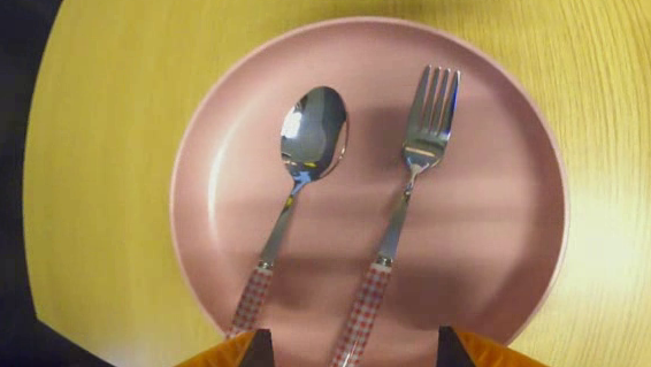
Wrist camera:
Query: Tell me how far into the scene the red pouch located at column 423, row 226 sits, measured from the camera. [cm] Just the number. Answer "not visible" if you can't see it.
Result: not visible
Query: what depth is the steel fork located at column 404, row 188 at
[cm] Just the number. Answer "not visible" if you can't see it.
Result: 18.7
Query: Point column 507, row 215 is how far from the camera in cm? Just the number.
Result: 16.3
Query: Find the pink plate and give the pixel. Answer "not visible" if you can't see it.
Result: column 496, row 223
